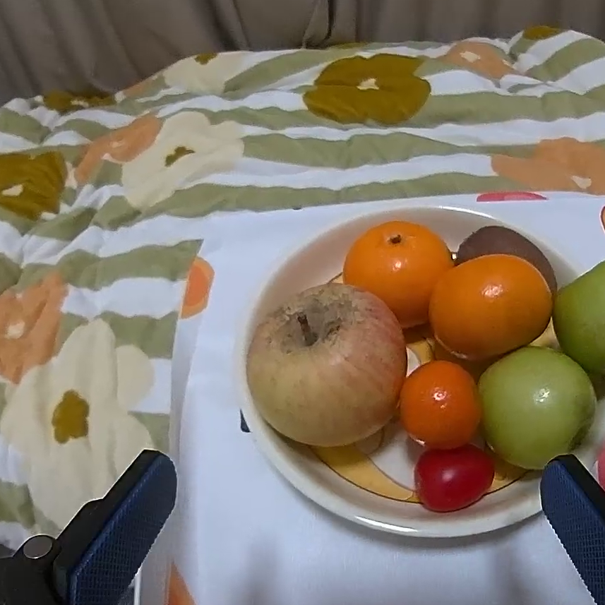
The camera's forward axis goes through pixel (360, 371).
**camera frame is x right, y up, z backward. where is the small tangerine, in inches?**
(1.2, -1.1, -6.6)

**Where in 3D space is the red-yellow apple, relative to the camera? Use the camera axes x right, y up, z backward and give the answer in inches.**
(-0.5, -0.5, -6.5)

